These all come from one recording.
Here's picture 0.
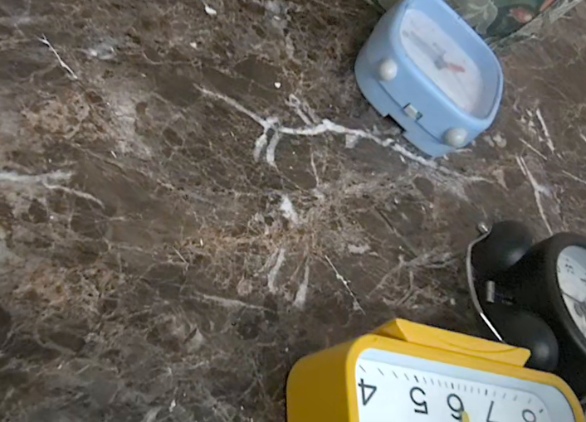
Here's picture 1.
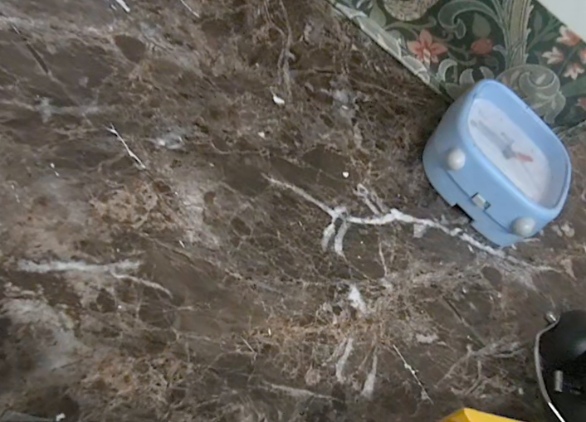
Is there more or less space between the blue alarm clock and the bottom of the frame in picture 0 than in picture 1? more
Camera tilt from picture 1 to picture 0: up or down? down
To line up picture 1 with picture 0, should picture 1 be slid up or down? up
